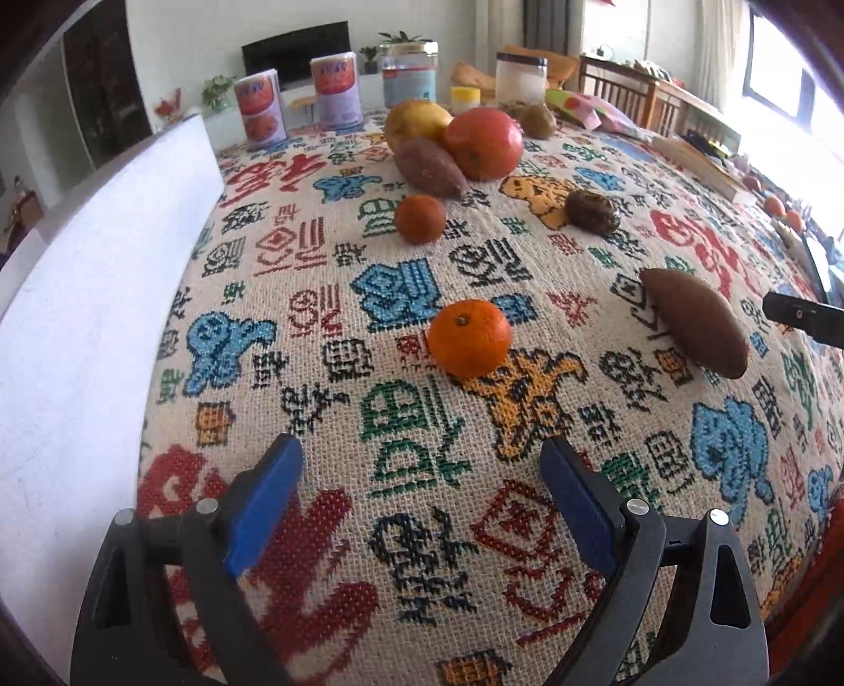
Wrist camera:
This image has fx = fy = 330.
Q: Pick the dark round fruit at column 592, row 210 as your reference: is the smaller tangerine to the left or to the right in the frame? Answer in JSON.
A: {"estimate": "left"}
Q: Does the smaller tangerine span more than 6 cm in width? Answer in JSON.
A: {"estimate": false}
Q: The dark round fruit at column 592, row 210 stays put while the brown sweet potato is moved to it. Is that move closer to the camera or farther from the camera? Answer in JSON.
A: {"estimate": "farther"}
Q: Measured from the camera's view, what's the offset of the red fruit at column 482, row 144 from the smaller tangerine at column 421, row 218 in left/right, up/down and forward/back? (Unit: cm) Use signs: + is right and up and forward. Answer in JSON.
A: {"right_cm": 4.8, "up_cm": 8.1, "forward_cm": 3.3}
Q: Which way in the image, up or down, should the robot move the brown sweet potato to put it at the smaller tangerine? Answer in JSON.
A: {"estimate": "up"}
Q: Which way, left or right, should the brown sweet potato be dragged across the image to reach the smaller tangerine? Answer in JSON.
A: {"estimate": "left"}
